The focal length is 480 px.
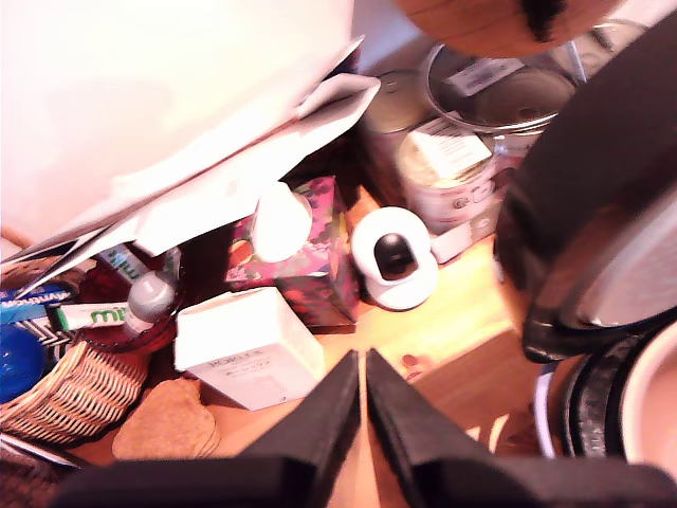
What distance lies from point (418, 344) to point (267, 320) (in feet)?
0.598

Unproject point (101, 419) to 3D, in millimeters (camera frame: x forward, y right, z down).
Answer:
(508, -254, 177)

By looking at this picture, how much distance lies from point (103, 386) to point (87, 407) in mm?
24

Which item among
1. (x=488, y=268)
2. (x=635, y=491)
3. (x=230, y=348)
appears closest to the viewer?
(x=635, y=491)

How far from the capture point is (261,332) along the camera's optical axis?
38.9cm

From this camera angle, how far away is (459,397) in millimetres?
463

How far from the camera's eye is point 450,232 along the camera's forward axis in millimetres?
489

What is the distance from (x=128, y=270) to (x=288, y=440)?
18.66 inches

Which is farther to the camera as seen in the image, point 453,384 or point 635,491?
point 453,384

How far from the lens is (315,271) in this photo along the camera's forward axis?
0.401 meters

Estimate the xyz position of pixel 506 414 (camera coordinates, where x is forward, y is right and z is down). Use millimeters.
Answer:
(445, 152, 150)

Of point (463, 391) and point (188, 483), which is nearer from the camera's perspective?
point (188, 483)

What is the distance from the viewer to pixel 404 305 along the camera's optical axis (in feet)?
1.685

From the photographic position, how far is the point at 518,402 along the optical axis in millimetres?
448

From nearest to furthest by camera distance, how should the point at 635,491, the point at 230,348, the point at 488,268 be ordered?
the point at 635,491 < the point at 230,348 < the point at 488,268

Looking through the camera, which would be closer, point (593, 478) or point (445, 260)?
point (593, 478)

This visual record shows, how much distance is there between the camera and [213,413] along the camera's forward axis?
1.693 ft

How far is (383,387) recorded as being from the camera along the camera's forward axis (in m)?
0.105

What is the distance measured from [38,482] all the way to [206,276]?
10.92 inches

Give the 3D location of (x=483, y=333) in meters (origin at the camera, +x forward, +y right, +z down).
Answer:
(0.490, 0.145, 0.083)

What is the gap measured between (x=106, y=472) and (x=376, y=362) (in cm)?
7.3

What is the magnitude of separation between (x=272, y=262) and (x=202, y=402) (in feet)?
0.686

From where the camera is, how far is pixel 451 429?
8.7 cm
